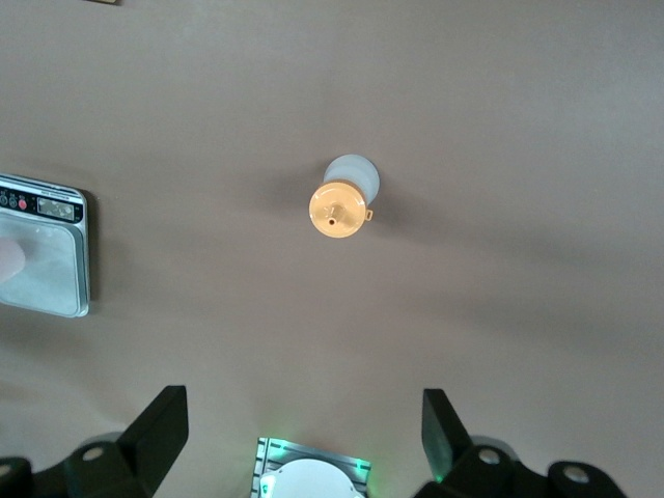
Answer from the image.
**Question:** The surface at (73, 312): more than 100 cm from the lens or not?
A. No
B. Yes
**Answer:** A

